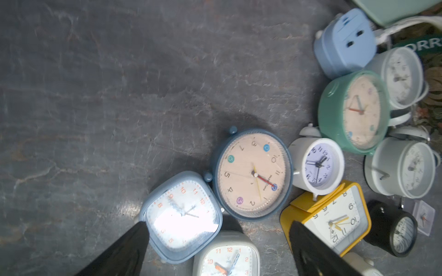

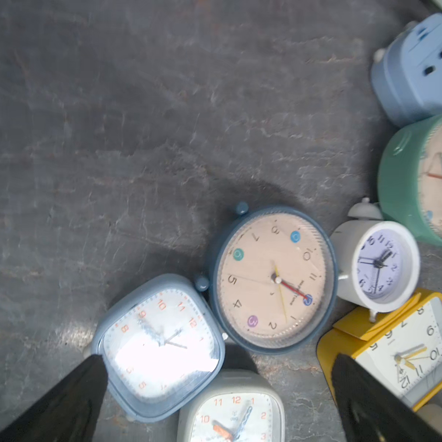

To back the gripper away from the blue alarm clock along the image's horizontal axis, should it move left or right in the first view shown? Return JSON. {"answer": "left"}
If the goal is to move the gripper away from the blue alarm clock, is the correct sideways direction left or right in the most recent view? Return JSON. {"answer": "left"}
